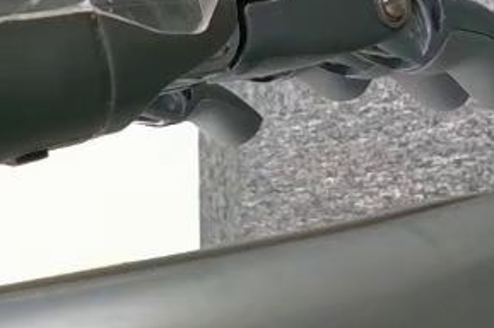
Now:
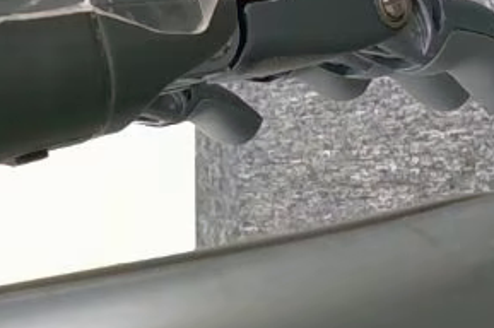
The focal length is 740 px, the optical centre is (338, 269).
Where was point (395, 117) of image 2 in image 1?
[398, 144]
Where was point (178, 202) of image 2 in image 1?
[183, 231]
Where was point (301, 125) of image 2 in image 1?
[304, 153]
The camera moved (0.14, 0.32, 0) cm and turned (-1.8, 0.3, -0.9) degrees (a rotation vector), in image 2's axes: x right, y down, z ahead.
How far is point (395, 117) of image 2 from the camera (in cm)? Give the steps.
Match in image 1: (398, 144)
Lens distortion: small
With the camera's turn undone = (398, 144) rotated by (1.8, -0.3, 0.9) degrees = (397, 121)
Parallax in y = 121 - 117 = 4 px, too small to triangulate
Estimated depth ≈ 59.0 cm
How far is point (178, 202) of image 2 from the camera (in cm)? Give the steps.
Match in image 1: (183, 231)
Lens distortion: small
With the camera's turn undone = (183, 231) rotated by (1.8, -0.3, 0.9) degrees = (179, 205)
Parallax in y = 205 - 202 = 3 px, too small to triangulate
Estimated depth ≈ 84.3 cm
